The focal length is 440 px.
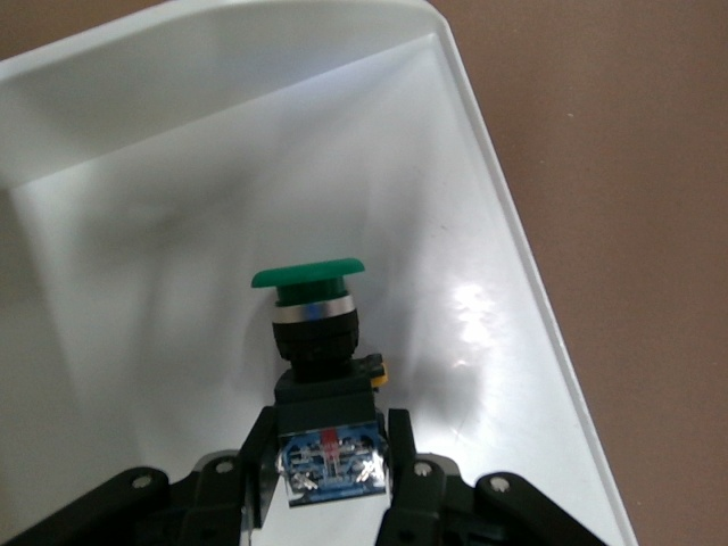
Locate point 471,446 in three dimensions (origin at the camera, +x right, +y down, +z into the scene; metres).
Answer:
(0.040, 0.066, 0.168)

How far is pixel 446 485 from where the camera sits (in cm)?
11.6

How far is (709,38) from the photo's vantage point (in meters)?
0.240

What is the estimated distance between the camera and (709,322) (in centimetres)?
23.7

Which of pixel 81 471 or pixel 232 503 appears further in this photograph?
pixel 81 471

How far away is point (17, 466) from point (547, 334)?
211 mm

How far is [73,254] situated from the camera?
17.1cm

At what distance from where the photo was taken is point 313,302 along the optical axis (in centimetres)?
13.9

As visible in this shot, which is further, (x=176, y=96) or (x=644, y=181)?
(x=644, y=181)

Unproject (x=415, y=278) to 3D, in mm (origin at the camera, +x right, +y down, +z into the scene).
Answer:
(19, 1, 169)

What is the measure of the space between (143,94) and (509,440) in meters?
0.178

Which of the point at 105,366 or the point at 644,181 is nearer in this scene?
the point at 105,366

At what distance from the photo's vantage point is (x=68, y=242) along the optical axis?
17.1cm

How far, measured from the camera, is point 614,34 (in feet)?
0.794

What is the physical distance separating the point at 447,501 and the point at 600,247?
184mm

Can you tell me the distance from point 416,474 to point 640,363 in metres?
0.185

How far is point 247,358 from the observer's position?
0.170m
